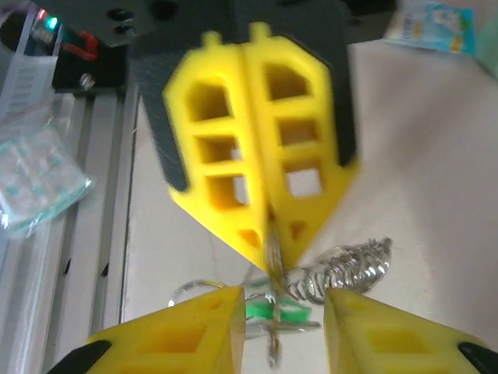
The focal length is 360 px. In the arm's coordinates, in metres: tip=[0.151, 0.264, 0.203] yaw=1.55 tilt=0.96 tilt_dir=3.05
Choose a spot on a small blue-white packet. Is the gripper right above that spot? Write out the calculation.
Small blue-white packet: at (434, 25)
Where the gripper would land: (257, 342)
Gap right in the image ≈ 0.194 m
Gap up in the image ≈ 0.341 m
Image right, in the arm's axes = (cos(yaw), sin(yaw)) = (cos(1.55), sin(1.55)) = (0.021, 1.000)
Image up, in the arm's axes = (-sin(yaw), cos(yaw)) = (-1.000, 0.021)
Move = gap right × image right + gap up × image up = 0.194 × (0.021, 1.000) + 0.341 × (-1.000, 0.021) = (-0.337, 0.201) m
Goal = tip + move = (0.151, 0.264) + (-0.337, 0.201) = (-0.186, 0.465) m
Distance to move = √((-0.337)² + 0.201²) = 0.392 m
Lined up (within 0.02 m)? 0.392 ≥ 0.02, so no
